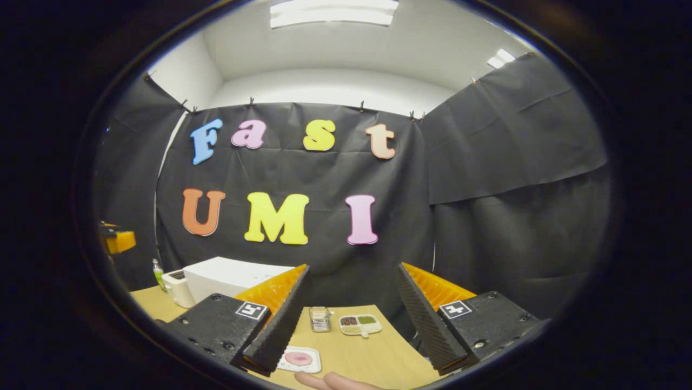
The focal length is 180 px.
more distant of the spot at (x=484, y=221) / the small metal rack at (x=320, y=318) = the spot at (x=484, y=221)
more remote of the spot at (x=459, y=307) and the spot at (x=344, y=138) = the spot at (x=344, y=138)
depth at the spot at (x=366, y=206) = 99.2 centimeters
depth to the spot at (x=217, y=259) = 60.6 centimeters
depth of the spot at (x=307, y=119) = 100.5 centimeters
